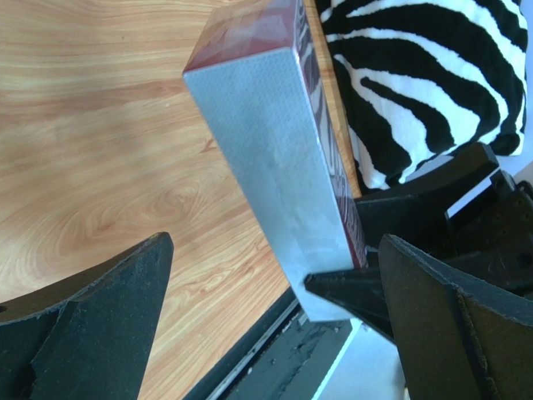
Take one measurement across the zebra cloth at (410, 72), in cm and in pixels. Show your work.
Physical span ≈ 30.8 cm
Edge pixels: (339, 90), (526, 44)
Span in the image = √((526 − 339)² + (90 − 44)²) = 193 px
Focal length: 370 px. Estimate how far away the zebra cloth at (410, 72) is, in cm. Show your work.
Distance from the camera = focal length × physical span / span in the image = 370 × 30.8 / 193 = 59.0 cm
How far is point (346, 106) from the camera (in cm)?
64.7
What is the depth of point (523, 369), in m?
0.064
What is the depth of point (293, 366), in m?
0.469
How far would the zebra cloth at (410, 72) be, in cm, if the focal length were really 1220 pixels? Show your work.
Distance from the camera = focal length × physical span / span in the image = 1220 × 30.8 / 193 = 194.7 cm
